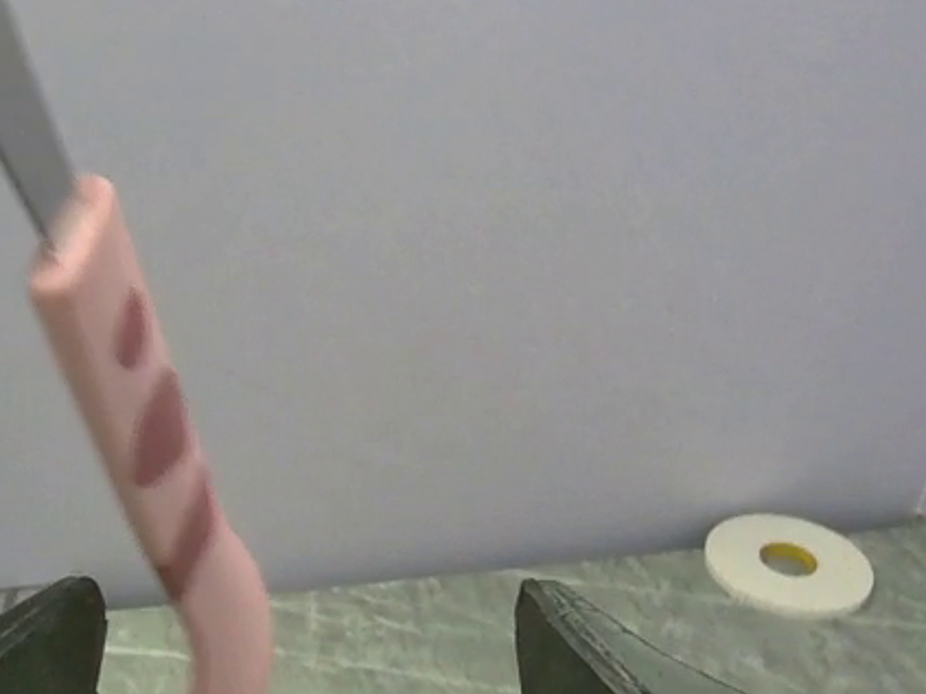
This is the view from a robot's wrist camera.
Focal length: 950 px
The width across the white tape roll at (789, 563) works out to 12.4 cm.
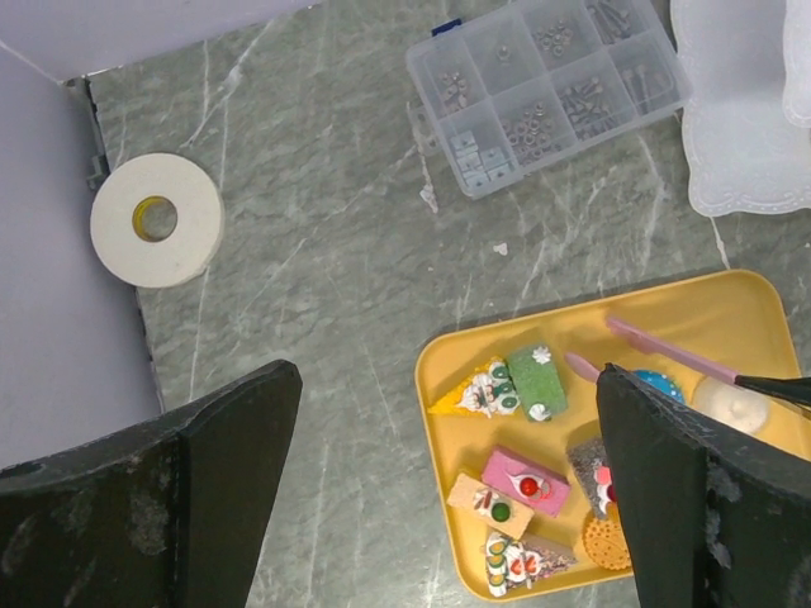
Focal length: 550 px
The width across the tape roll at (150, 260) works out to 12.1 cm.
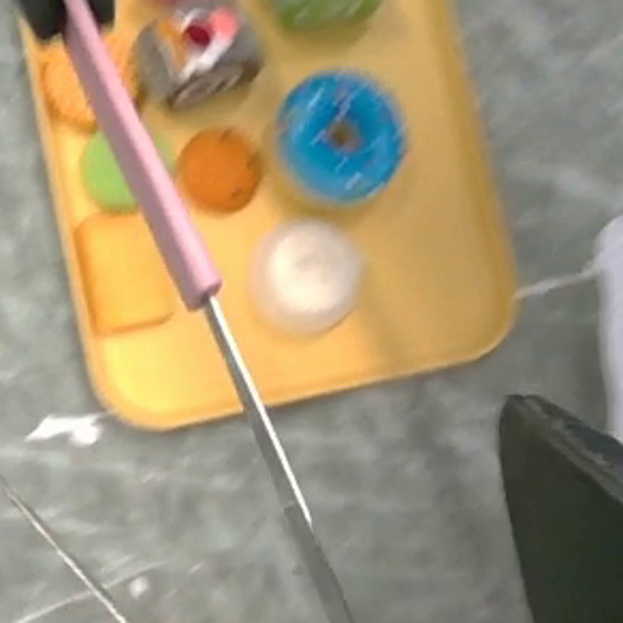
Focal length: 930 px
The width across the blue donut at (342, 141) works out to 6.4 cm.
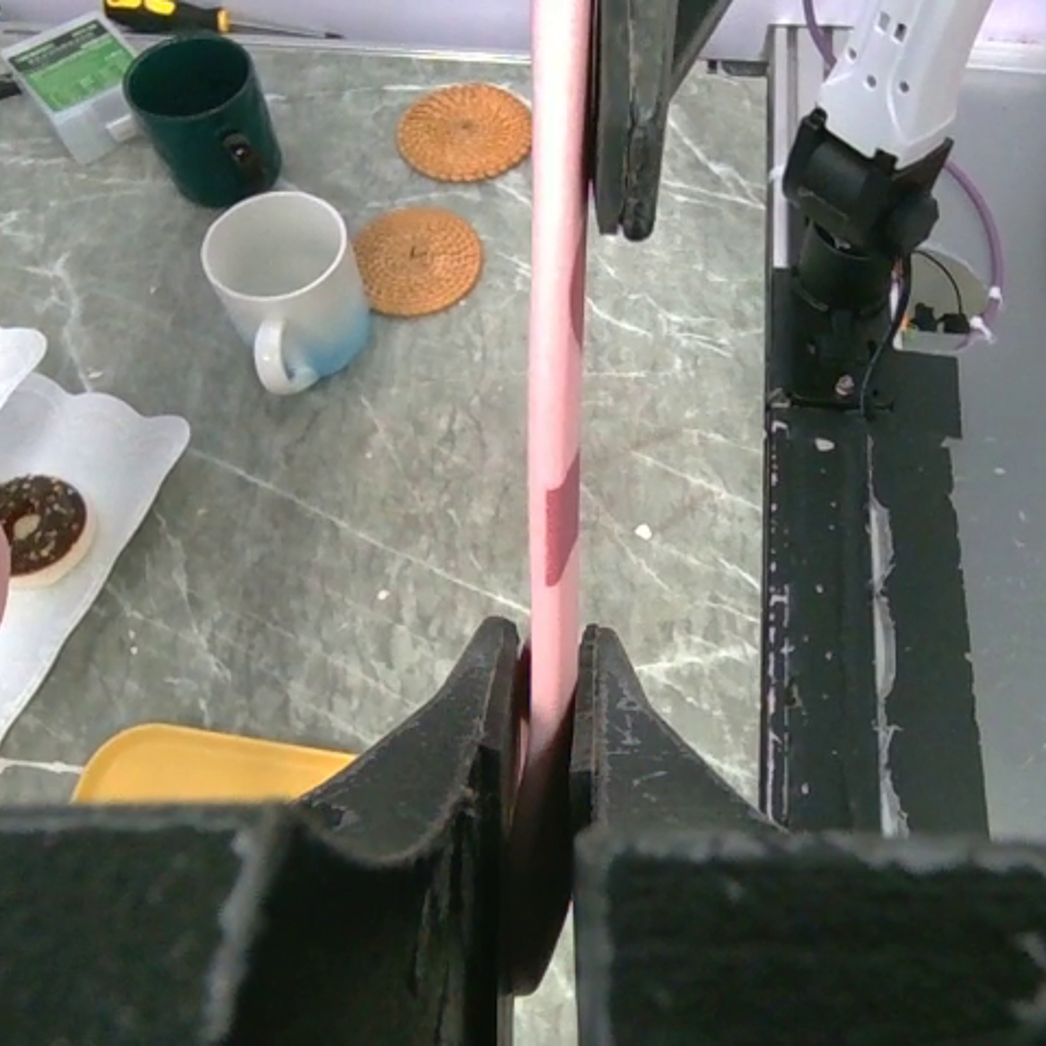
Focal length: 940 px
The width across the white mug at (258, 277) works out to 8.1 cm.
